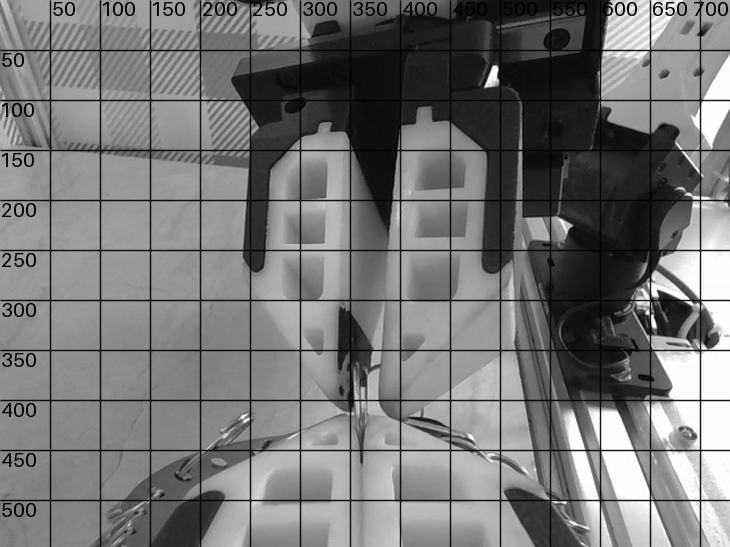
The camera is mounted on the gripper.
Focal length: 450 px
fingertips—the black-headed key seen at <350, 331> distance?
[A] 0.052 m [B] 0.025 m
[B] 0.025 m
